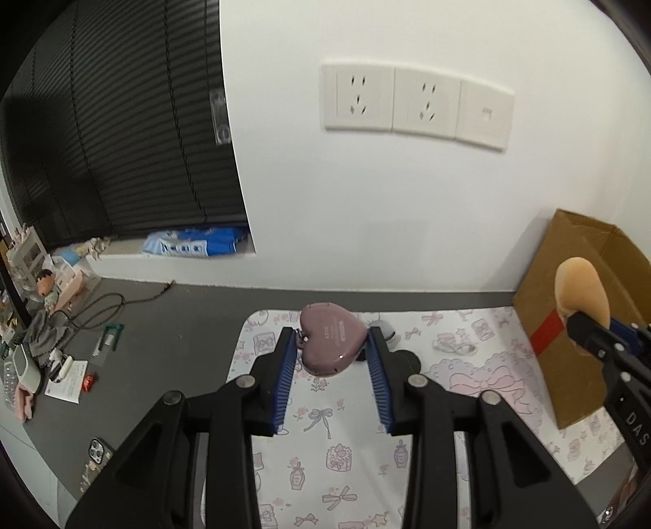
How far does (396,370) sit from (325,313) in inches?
1.98

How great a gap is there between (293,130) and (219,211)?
0.221m

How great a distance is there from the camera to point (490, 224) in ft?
1.148

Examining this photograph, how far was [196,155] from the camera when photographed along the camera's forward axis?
13.47 inches

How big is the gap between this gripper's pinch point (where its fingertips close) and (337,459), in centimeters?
23.7

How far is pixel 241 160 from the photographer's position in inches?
12.17

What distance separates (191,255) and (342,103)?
1.199ft

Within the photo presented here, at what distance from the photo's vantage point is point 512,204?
1.044 feet

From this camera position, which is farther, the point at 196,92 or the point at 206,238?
the point at 206,238

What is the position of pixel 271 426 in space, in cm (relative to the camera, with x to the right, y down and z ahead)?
(-1.8, 4.7, 6.2)

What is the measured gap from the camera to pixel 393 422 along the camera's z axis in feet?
0.201

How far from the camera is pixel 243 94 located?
0.245 meters

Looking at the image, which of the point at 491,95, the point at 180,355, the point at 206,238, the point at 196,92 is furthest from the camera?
the point at 206,238

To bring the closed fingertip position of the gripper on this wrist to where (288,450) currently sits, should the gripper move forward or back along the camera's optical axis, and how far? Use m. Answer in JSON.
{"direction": "forward", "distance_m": 0.128}

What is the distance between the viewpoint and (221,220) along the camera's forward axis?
0.428 metres

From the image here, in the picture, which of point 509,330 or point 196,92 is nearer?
point 196,92

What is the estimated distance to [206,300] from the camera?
1.501 ft

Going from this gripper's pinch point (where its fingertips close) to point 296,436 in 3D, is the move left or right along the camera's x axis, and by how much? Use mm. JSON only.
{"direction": "left", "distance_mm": 46}

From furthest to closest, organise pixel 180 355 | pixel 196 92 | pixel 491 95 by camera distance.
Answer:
pixel 180 355 → pixel 196 92 → pixel 491 95

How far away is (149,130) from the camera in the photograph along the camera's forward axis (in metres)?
0.301

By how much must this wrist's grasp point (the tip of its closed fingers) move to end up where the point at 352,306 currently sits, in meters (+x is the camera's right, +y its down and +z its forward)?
(0.038, 0.032, 0.311)

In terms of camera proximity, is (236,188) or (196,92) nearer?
(196,92)

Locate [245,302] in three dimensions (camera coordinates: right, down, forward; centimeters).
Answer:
(-16.2, 6.4, 45.3)

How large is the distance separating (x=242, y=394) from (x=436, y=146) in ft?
1.103

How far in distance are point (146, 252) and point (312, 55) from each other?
1.599 ft

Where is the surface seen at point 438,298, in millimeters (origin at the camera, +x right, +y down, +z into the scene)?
(205, 56, 447)

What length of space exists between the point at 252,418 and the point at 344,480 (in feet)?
0.895
